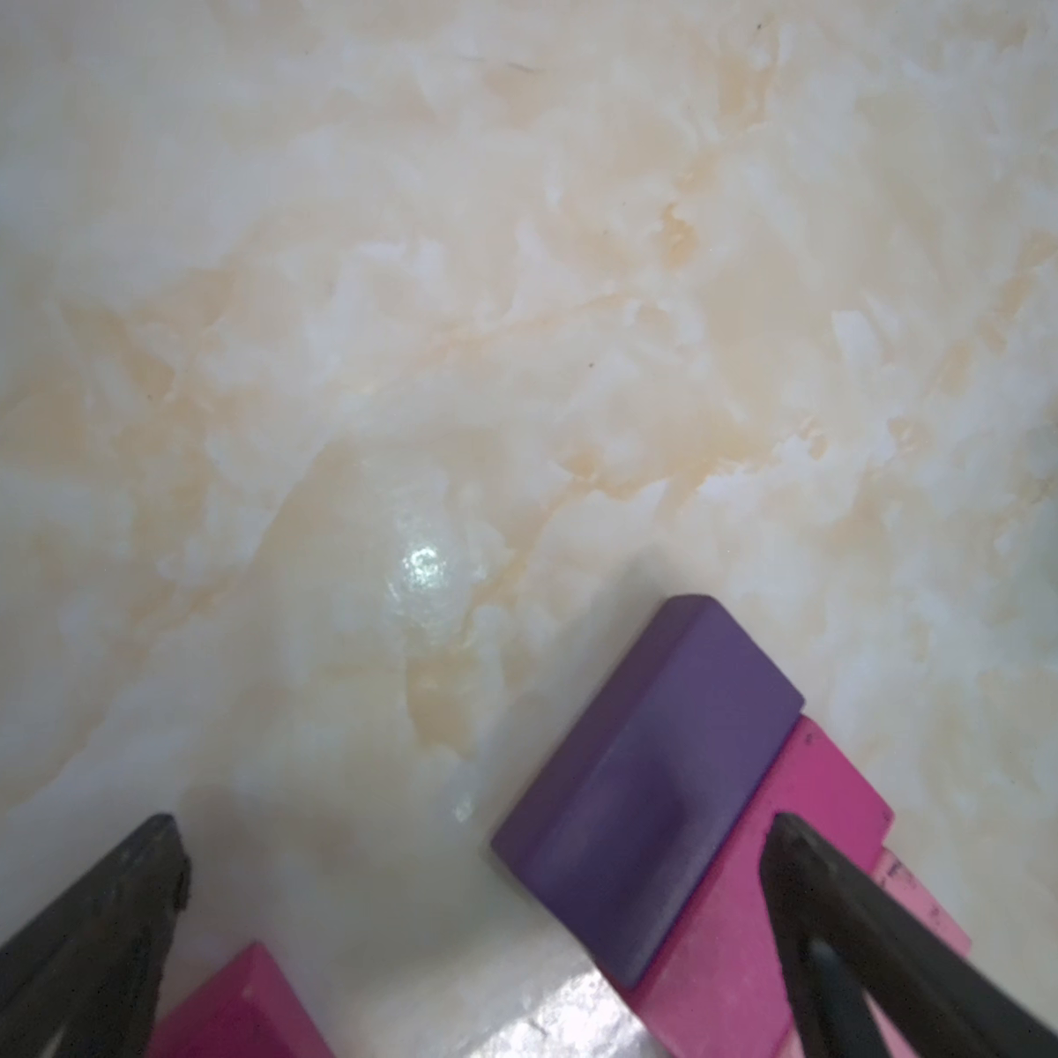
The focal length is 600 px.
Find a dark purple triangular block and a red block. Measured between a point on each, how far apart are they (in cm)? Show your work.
Dark purple triangular block: pixel (612, 835), depth ≈ 10.2 cm
Red block: pixel (242, 1016), depth ≈ 8.3 cm
Offset in the image plane ≈ 5.8 cm
Depth offset = 10.2 - 8.3 = 1.9 cm
Total distance = √(offset in the image plane² + depth offset²) = √(5.8² + 1.9²) = 6.1 cm
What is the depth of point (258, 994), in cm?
8.5
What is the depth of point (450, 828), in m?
0.11
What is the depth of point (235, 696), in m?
0.10
